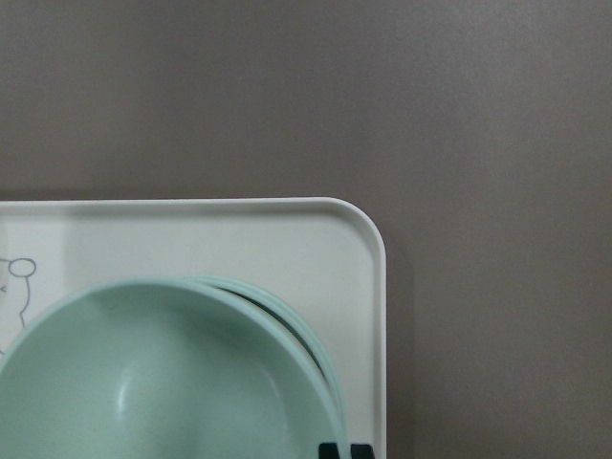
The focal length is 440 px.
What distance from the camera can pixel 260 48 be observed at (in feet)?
0.853

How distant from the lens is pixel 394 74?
0.250 metres

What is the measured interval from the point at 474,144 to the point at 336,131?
3.05 inches

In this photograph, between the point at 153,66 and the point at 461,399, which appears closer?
the point at 461,399

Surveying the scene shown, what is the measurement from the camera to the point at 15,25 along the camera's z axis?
280mm

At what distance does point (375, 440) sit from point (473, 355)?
73 millimetres

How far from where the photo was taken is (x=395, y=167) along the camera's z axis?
25.1 cm

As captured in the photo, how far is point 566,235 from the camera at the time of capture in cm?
24.0

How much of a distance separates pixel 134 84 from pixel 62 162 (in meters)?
0.067

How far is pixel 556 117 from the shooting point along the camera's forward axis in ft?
0.788

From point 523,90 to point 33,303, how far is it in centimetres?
31.8

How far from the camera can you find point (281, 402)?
0.210 meters

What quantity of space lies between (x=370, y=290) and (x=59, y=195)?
0.201 m

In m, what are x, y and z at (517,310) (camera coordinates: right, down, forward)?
(0.116, 0.045, 0.244)

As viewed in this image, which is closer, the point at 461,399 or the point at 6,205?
the point at 461,399

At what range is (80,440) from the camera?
205mm

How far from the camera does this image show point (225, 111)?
10.35 inches

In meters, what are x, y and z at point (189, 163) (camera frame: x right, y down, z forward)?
(-0.071, -0.039, 0.266)

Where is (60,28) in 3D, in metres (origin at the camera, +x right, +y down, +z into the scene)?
(-0.154, -0.125, 0.276)

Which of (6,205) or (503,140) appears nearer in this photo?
(503,140)

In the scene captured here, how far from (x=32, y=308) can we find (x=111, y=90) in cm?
14.5
